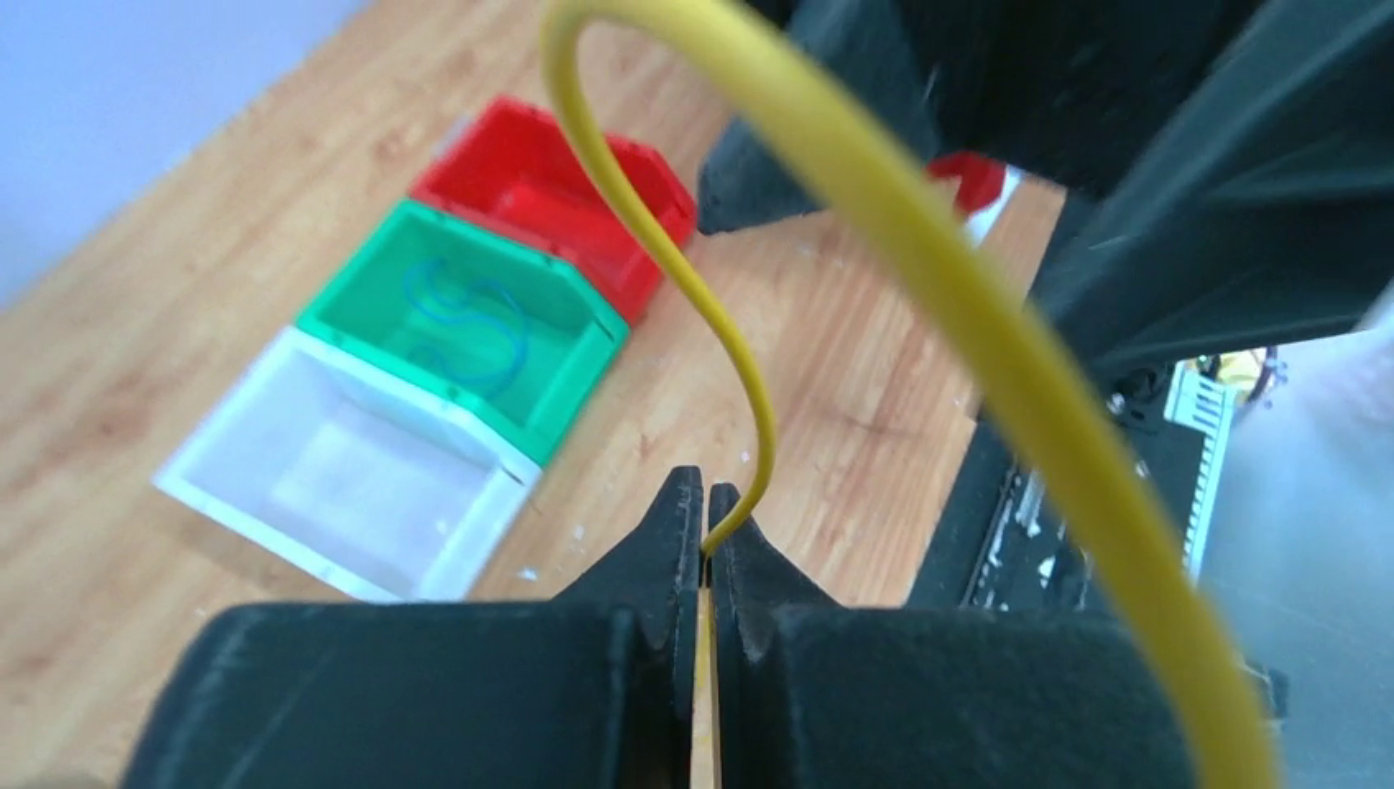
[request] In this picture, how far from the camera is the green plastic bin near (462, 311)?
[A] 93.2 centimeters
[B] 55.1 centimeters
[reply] B
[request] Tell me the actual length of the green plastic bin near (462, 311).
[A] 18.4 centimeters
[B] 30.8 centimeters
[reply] A
